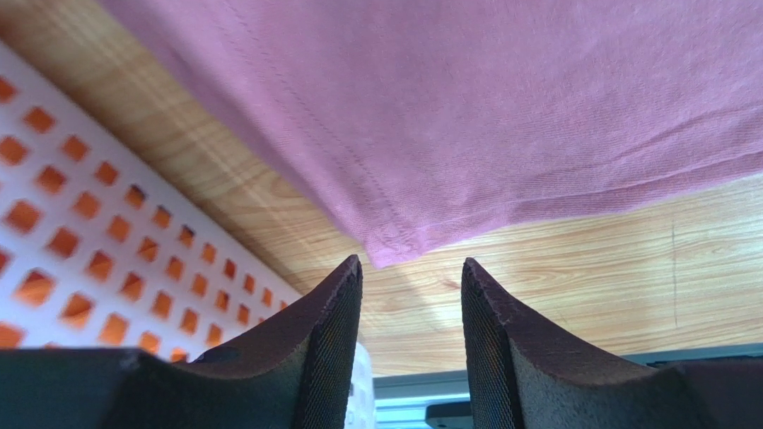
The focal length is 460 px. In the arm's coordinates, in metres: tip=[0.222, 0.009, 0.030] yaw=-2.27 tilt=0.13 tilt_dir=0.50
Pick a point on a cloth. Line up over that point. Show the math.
Cloth: at (477, 88)
Spot straight below the gripper: (419, 207)
Gap right in the picture ≈ 0.016 m
Gap up in the picture ≈ 0.051 m
Picture right, in the arm's axes = (cos(yaw), sin(yaw)) = (cos(-2.27), sin(-2.27)) = (-0.644, -0.765)
Picture up, in the arm's axes = (-sin(yaw), cos(yaw)) = (0.765, -0.644)
Move = gap right × picture right + gap up × picture up = 0.016 × (-0.644, -0.765) + 0.051 × (0.765, -0.644) = (0.029, -0.045) m
Target = tip + move = (0.222, 0.009) + (0.029, -0.045) = (0.251, -0.036) m
Length of the move = √(0.029² + (-0.045)²) = 0.054 m
Already lined up (within 0.02 m)? 0.054 ≥ 0.02, so no
